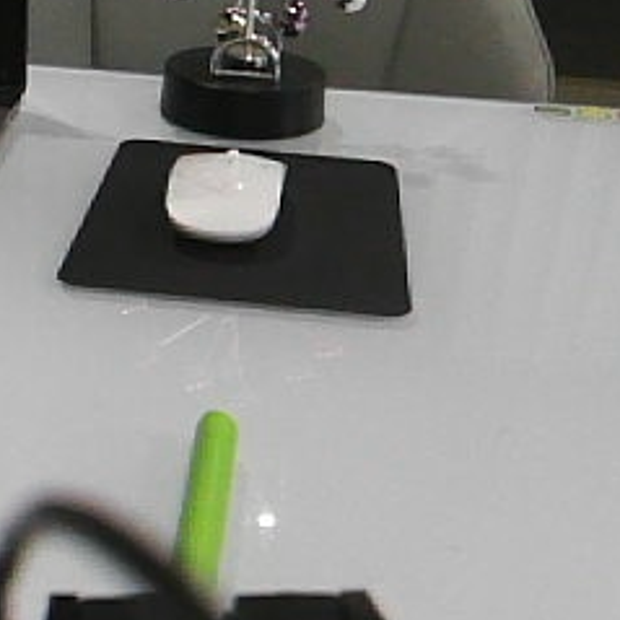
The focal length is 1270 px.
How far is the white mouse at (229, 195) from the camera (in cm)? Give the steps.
True span ~ 5.8 cm
Opposite edges: (167, 186), (280, 203)
Span in pixels = sqrt((280 - 167)**2 + (203 - 186)**2) = 114 px
Depth = focal length * true span / span in pixels = 1270 * 5.8 / 114 = 64.6 cm
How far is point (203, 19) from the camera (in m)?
1.035
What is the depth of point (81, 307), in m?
0.565
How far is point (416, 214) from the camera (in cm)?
68.8
